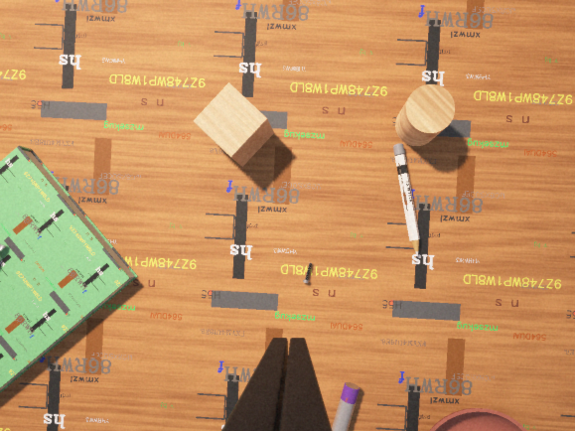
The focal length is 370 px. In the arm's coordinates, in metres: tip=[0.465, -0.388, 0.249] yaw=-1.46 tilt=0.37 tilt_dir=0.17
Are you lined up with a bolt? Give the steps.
Bolt: at (308, 272)
Where the gripper would land: (309, 285)
Gap right in the picture: about -0.001 m
Gap up in the picture: about 0.012 m
Picture right, in the arm's axes = (cos(yaw), sin(yaw)) = (cos(-1.46), sin(-1.46)) = (0.111, -0.994)
Picture up, in the arm's axes = (-sin(yaw), cos(yaw)) = (0.994, 0.111)
Move = gap right * picture right + gap up * picture up = -0.001 * (0.111, -0.994) + 0.012 * (0.994, 0.111) = (0.012, 0.002) m
Target = tip + move = (0.465, -0.388) + (0.012, 0.002) = (0.477, -0.386) m
Distance to move = sqrt(0.012^2 + 0.002^2) = 0.012 m
Lined up (within 0.02 m)? 0.012 < 0.02, so yes
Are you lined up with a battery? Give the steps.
Battery: at (345, 411)
Where the gripper would land: (309, 285)
Gap right in the picture: about 0.032 m
Gap up in the picture: about -0.109 m
Picture right, in the arm's axes = (cos(yaw), sin(yaw)) = (cos(-1.46), sin(-1.46)) = (0.111, -0.994)
Picture up, in the arm's axes = (-sin(yaw), cos(yaw)) = (0.994, 0.111)
Move = gap right * picture right + gap up * picture up = 0.032 * (0.111, -0.994) + (-0.109) * (0.994, 0.111) = (-0.105, -0.044) m
Target = tip + move = (0.465, -0.388) + (-0.105, -0.044) = (0.360, -0.432) m
Distance to move = sqrt((-0.105)^2 + (-0.044)^2) = 0.114 m
Lined up (within 0.02 m)? 0.114 >= 0.02, so no
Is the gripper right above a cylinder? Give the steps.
Cylinder: at (425, 114)
Where the gripper would land: (309, 285)
Gap right in the picture: about 0.094 m
Gap up in the picture: about 0.142 m
Picture right, in the arm's axes = (cos(yaw), sin(yaw)) = (cos(-1.46), sin(-1.46)) = (0.111, -0.994)
Picture up, in the arm's axes = (-sin(yaw), cos(yaw)) = (0.994, 0.111)
Move = gap right * picture right + gap up * picture up = 0.094 * (0.111, -0.994) + 0.142 * (0.994, 0.111) = (0.152, -0.078) m
Target = tip + move = (0.465, -0.388) + (0.152, -0.078) = (0.617, -0.466) m
Distance to move = sqrt(0.152^2 + (-0.078)^2) = 0.171 m
Lined up (within 0.02 m)? 0.171 >= 0.02, so no
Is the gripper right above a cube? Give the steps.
Cube: at (234, 124)
Where the gripper would land: (309, 285)
Gap right in the picture: about -0.058 m
Gap up in the picture: about 0.135 m
Picture right, in the arm's axes = (cos(yaw), sin(yaw)) = (cos(-1.46), sin(-1.46)) = (0.111, -0.994)
Picture up, in the arm's axes = (-sin(yaw), cos(yaw)) = (0.994, 0.111)
Move = gap right * picture right + gap up * picture up = -0.058 * (0.111, -0.994) + 0.135 * (0.994, 0.111) = (0.128, 0.073) m
Target = tip + move = (0.465, -0.388) + (0.128, 0.073) = (0.593, -0.315) m
Distance to move = sqrt(0.128^2 + 0.073^2) = 0.147 m
Lined up (within 0.02 m)? 0.147 >= 0.02, so no
